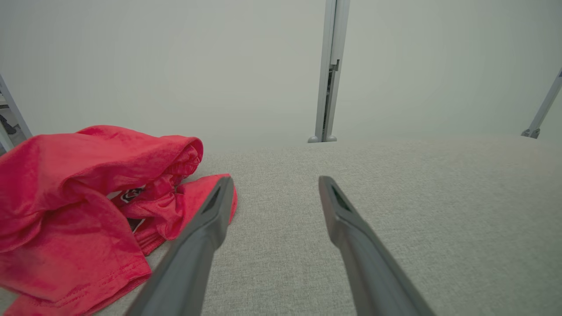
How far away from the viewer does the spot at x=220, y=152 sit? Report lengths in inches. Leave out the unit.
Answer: 16.9
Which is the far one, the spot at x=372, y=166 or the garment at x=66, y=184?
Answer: spot at x=372, y=166
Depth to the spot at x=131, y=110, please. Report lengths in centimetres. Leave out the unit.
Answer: 68.9
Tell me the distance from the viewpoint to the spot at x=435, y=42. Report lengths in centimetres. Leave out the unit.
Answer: 70.0
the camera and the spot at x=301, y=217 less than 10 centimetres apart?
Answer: no
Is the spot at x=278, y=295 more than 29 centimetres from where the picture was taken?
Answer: no
